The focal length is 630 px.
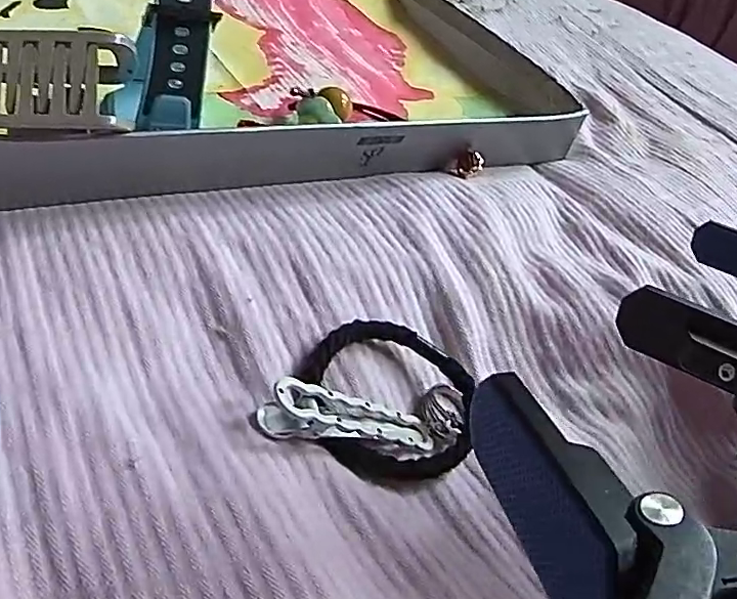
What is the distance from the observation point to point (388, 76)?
1.178 feet

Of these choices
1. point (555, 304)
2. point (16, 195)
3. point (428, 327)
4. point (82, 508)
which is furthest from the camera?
point (555, 304)

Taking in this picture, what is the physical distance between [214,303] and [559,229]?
167 mm

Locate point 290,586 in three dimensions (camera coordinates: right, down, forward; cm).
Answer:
(-1.4, 6.3, 12.8)

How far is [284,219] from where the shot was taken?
0.224 meters

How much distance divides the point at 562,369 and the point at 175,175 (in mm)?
155

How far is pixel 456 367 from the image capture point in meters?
0.202

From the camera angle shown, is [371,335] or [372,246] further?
[372,246]

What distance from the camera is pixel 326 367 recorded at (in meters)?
0.185

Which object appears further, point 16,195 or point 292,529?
point 16,195

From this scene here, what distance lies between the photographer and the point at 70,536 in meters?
0.116

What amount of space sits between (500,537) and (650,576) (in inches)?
4.07

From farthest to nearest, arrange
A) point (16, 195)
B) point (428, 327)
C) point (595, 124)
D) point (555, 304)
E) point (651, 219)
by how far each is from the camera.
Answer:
point (595, 124) → point (651, 219) → point (555, 304) → point (428, 327) → point (16, 195)

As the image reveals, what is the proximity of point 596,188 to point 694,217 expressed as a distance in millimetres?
60

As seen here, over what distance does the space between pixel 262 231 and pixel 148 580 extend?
0.129m

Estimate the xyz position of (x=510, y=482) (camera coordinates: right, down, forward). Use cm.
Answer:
(2.5, 3.1, 10.2)

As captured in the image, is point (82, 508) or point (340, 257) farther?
point (340, 257)

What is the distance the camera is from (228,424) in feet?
0.519

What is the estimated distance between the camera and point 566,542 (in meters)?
0.083

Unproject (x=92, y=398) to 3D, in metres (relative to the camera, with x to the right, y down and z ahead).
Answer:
(-0.067, 0.026, 0.145)

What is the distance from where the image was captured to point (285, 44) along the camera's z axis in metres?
0.350

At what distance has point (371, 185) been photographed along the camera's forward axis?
26.0cm

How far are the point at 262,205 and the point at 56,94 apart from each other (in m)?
0.088
